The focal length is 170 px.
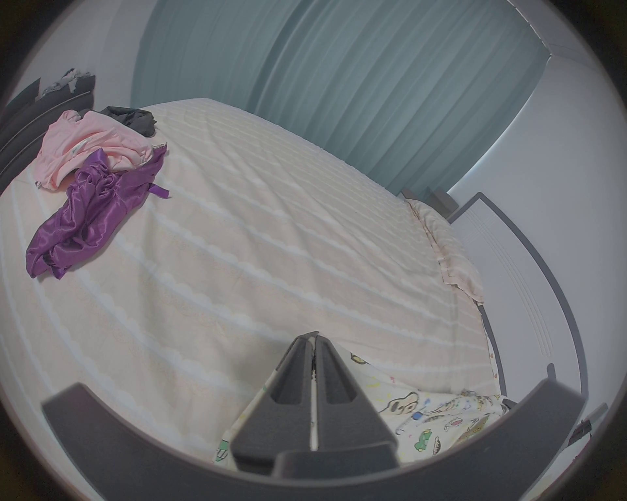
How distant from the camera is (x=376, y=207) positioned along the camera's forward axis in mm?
687

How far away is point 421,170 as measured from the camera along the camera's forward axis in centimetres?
120.4

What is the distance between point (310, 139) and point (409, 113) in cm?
77.1

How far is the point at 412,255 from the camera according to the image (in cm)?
57.0

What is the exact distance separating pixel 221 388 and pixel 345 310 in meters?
0.220

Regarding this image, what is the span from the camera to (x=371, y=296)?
1.102ft

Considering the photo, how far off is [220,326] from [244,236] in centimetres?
15.4

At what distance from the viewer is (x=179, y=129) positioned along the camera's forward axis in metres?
0.394

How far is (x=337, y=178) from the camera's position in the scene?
26.79 inches

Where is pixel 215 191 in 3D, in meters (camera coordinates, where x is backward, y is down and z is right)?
(-0.309, -0.121, -0.198)

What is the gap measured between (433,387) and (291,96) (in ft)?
5.250

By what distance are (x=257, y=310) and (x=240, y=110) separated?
45.37 inches

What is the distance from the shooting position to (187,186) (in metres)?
0.281

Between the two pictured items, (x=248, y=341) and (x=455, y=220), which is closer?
(x=248, y=341)

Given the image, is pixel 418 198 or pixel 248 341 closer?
pixel 248 341

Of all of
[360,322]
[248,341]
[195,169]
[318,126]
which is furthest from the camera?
[318,126]

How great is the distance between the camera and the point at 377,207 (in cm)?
69.2

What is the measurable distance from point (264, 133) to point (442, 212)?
1413mm

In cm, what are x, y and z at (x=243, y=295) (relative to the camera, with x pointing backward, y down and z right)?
(-22.1, 6.2, -9.5)

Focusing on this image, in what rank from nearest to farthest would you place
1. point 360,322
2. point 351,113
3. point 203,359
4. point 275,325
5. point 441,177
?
point 203,359 < point 275,325 < point 360,322 < point 351,113 < point 441,177

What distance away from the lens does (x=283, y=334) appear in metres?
0.212

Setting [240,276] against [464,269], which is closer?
[240,276]

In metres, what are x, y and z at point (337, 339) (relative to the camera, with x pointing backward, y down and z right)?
(-0.242, 0.138, 0.039)
